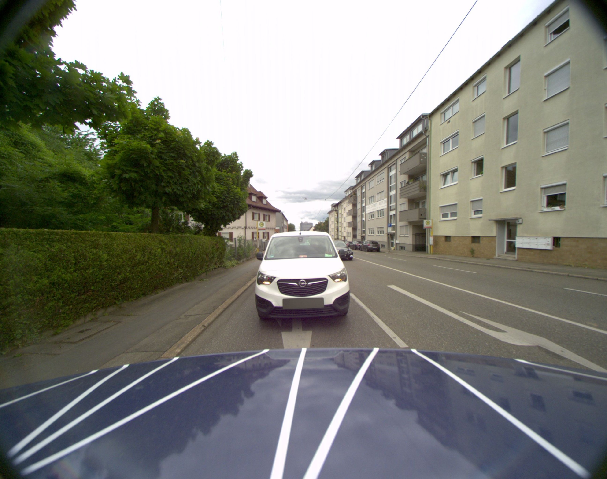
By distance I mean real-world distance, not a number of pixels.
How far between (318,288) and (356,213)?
44687 mm

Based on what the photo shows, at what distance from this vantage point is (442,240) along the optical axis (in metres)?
19.1

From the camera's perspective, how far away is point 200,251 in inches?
313

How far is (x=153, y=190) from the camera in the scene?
529 centimetres

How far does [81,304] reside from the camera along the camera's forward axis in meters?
3.65

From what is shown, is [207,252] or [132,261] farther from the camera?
[207,252]

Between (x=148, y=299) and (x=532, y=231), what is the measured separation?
1786 centimetres

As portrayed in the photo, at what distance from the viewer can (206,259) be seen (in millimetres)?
8560

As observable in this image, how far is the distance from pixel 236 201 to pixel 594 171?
15.8 metres

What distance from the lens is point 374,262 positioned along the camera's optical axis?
14363 mm

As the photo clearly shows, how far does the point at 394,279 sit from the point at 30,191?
13.7m

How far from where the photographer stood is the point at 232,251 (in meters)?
12.5

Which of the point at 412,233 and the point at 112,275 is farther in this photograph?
the point at 412,233

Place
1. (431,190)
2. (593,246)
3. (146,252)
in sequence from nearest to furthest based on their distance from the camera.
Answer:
1. (146,252)
2. (593,246)
3. (431,190)

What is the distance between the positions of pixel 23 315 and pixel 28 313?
0.21ft

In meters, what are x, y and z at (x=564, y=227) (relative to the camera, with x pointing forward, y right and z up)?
(10.39, 12.64, 0.71)

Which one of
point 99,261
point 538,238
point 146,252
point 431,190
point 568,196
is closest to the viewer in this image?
point 99,261

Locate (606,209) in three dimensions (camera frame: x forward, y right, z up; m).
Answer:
(8.94, 12.65, 1.35)

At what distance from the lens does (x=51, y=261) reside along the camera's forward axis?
126 inches

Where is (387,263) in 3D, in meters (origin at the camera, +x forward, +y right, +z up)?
(14.24, 5.52, -1.41)

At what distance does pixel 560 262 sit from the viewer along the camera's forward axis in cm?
1054

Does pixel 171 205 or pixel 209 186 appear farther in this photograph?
pixel 209 186

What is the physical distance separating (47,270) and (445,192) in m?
22.8
